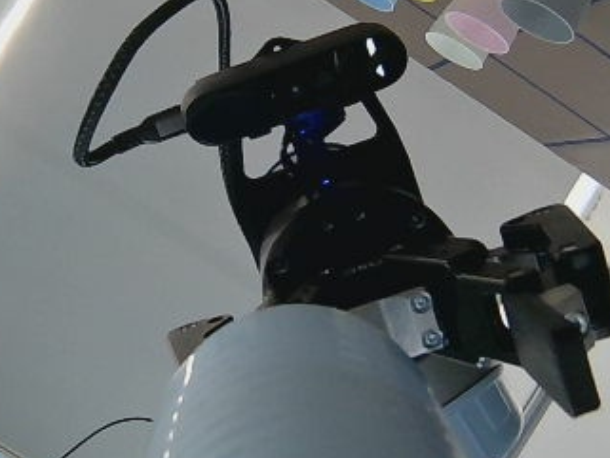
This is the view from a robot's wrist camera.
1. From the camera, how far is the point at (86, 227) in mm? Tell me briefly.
About 2470 mm.
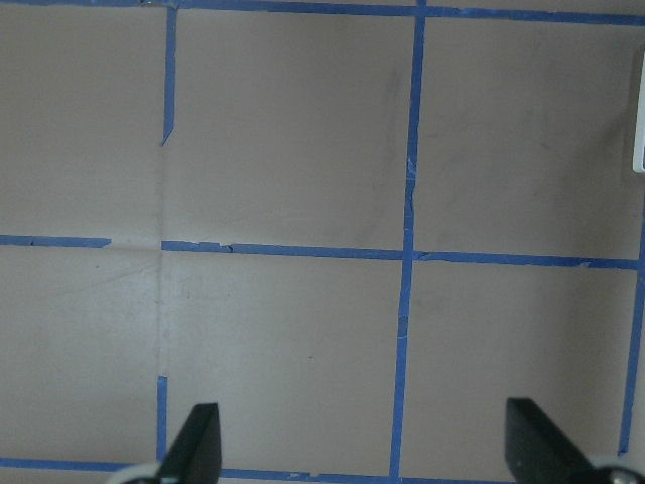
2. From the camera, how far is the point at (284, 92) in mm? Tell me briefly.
About 462 mm.
